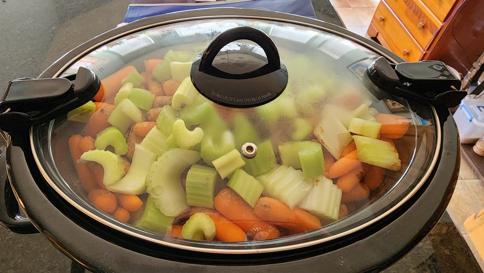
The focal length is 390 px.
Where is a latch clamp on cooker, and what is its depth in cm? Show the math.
Pixel: (418, 82)
Endpoints: (366, 69), (466, 92)
Size in pixels = √((466 - 366)² + (92 - 69)²) = 103 px
Physical size ≈ 8.2 cm
Depth = focal length · physical size / size in pixels = 390 · 8.2 / 103 = 31.0 cm
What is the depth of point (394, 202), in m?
0.274
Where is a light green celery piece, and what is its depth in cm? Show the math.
Pixel: (170, 180)
Endpoints: (163, 214), (176, 148)
Size in pixels = √((176 - 163)² + (214 - 148)²) = 67 px
Physical size ≈ 4.8 cm
Depth = focal length · physical size / size in pixels = 390 · 4.8 / 67 = 27.9 cm
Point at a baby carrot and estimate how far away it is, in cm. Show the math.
Pixel: (222, 226)
Endpoints: (195, 207), (245, 240)
Size in pixels = √((245 - 195)² + (240 - 207)²) = 60 px
Physical size ≈ 4.1 cm
Depth = focal length · physical size / size in pixels = 390 · 4.1 / 60 = 26.6 cm
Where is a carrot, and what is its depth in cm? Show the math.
Pixel: (243, 215)
Endpoints: (216, 195), (272, 237)
Size in pixels = √((272 - 216)² + (237 - 195)²) = 70 px
Physical size ≈ 4.9 cm
Depth = focal length · physical size / size in pixels = 390 · 4.9 / 70 = 27.3 cm
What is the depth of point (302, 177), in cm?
29.4
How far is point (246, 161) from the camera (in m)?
0.289
